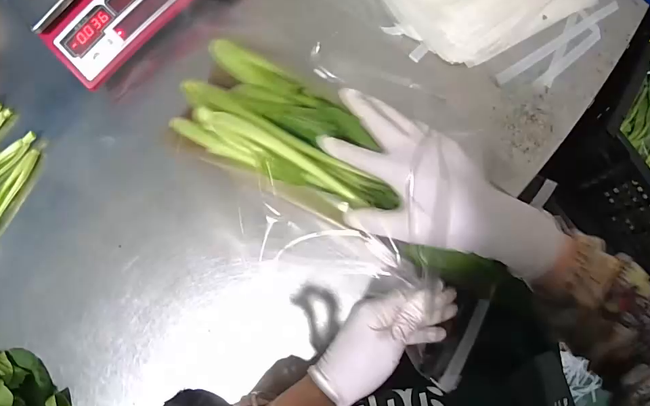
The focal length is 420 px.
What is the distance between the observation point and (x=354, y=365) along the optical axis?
0.965 feet

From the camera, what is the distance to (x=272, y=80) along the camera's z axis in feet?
1.244

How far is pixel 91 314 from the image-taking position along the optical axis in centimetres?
41.7

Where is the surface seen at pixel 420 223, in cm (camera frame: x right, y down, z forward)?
(7.1, 1.4, 30.0)

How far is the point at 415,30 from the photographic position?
1.393 feet

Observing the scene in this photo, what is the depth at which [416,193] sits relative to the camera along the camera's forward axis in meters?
0.297

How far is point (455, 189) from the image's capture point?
0.293 m

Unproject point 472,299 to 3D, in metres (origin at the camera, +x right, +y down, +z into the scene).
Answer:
(0.145, 0.089, 0.375)

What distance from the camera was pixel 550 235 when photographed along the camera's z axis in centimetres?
28.4

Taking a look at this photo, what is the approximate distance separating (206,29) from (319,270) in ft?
0.998

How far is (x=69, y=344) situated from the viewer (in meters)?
0.412

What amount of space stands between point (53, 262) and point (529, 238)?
515 mm

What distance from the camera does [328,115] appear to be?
0.346m

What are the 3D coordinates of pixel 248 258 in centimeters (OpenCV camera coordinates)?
(-7.6, 5.6, 40.8)

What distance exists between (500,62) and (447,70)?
6.8cm
